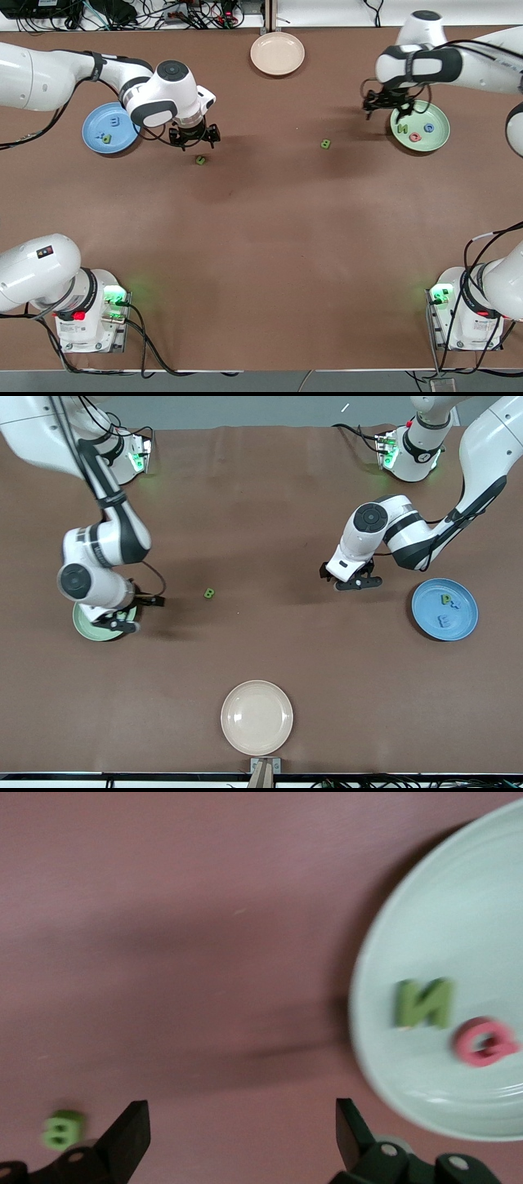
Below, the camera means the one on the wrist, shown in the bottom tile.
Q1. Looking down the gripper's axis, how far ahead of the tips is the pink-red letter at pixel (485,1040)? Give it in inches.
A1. Approximately 1.5 inches.

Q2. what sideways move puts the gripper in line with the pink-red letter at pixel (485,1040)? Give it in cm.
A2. Right by 15.4 centimeters.

